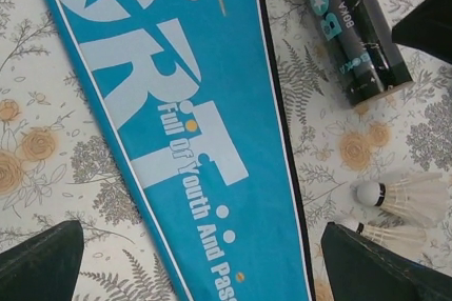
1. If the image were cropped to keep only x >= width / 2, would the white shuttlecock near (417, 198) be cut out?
No.
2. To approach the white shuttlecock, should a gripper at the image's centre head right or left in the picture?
Right.
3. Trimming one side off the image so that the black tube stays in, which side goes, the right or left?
Left.
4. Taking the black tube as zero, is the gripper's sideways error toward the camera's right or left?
Left.
